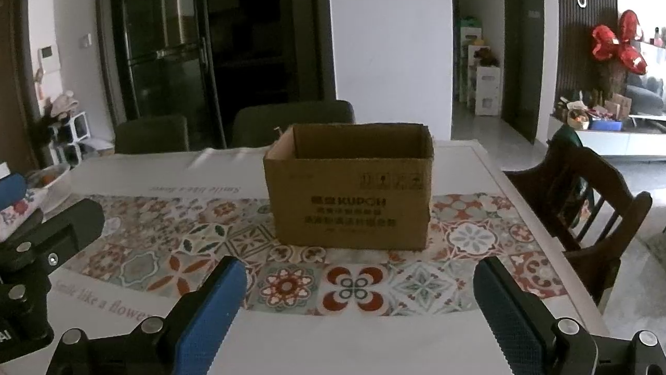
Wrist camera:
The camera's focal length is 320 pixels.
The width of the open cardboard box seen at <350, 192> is 22.5 cm.
